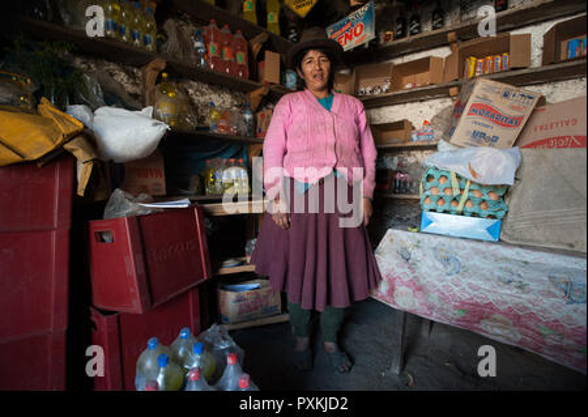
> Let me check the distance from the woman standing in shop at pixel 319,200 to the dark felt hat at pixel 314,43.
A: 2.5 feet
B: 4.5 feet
A
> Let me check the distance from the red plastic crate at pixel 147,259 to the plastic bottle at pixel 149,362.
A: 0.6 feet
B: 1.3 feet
B
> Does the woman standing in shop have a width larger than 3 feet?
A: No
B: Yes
A
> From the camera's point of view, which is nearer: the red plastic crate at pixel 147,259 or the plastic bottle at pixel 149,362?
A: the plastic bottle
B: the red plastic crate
A
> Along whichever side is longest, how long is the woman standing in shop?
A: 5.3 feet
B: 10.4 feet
A
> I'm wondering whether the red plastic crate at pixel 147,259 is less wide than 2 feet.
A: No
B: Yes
B
